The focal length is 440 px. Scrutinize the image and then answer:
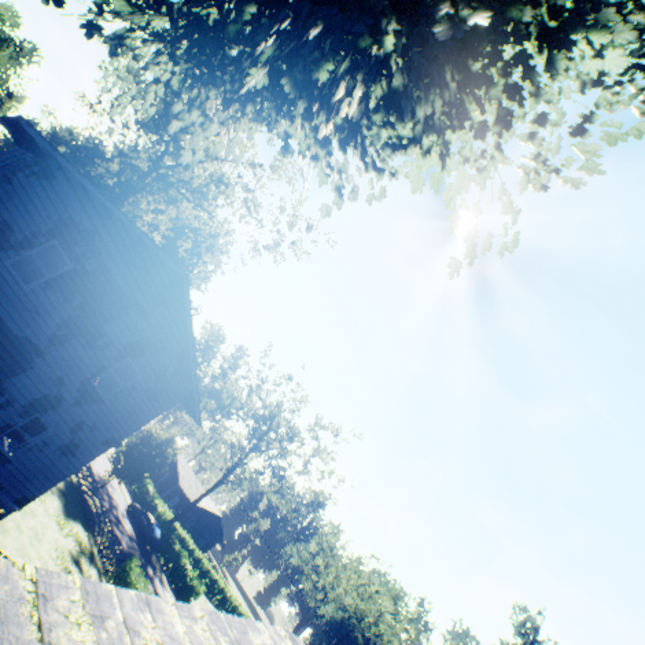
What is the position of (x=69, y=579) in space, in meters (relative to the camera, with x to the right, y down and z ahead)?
(-1.82, 1.83, 3.05)

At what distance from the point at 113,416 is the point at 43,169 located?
9146 millimetres

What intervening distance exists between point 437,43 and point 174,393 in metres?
16.3

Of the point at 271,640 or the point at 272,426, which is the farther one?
the point at 272,426

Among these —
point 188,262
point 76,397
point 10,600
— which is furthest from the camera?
point 188,262

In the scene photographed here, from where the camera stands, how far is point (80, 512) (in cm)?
2614

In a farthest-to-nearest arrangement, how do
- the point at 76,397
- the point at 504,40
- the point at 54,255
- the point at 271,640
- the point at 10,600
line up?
1. the point at 54,255
2. the point at 76,397
3. the point at 271,640
4. the point at 504,40
5. the point at 10,600

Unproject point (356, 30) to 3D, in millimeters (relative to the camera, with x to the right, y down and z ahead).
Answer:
(206, -1913, 2827)

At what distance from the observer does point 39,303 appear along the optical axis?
520 inches

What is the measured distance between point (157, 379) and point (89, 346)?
9.97 ft

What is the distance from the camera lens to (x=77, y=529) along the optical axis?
23.9 meters

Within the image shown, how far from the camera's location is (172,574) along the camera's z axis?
39.8 metres

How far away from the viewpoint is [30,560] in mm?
16501

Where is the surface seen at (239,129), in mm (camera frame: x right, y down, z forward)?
(-2281, -5210, 11434)

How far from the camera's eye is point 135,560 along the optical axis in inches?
913

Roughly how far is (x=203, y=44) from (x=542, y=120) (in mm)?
9059

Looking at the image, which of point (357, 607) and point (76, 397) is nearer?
point (76, 397)

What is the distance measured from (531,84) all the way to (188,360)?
15818mm

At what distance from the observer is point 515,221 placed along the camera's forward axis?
12063 millimetres

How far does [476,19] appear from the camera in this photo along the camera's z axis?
2674 millimetres

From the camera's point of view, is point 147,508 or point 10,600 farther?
point 147,508

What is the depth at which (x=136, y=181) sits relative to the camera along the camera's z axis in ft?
105

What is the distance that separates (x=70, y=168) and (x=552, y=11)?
12.6 m
